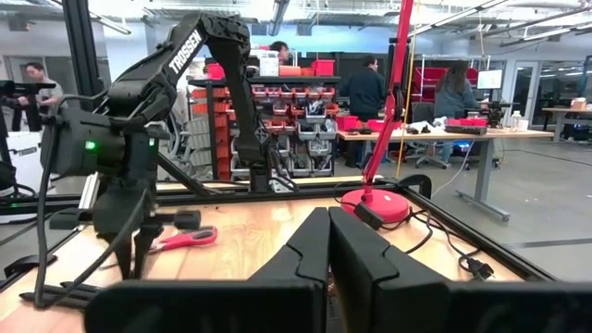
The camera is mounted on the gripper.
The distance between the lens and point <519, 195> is 3.35 meters.
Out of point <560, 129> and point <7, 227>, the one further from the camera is point <560, 129>.
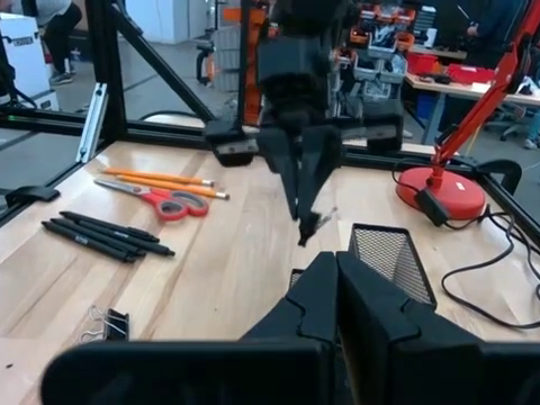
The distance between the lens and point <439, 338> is 0.05 meters.
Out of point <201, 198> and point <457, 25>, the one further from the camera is point <457, 25>.
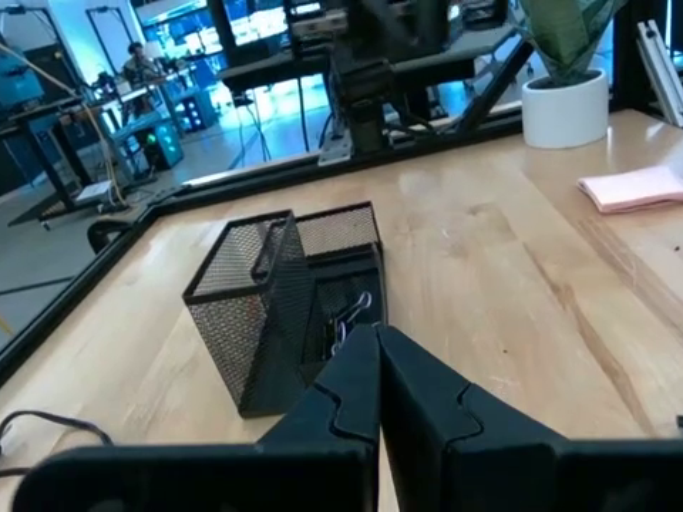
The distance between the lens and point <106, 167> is 3.88 meters.
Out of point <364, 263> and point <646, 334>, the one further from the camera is point <364, 263>.
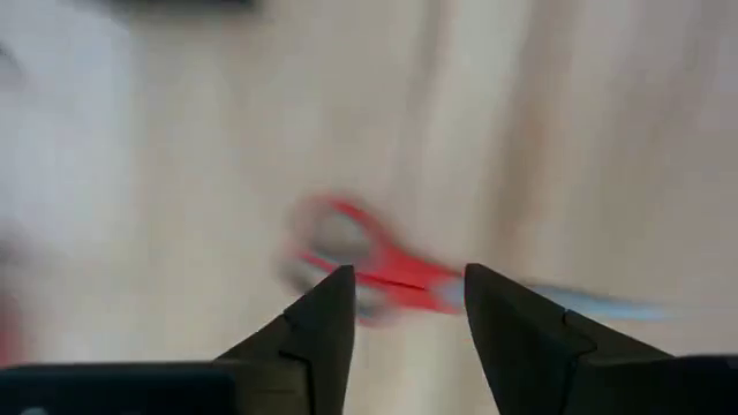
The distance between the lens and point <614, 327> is 0.19 meters.
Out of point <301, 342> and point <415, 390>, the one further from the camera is point <415, 390>.
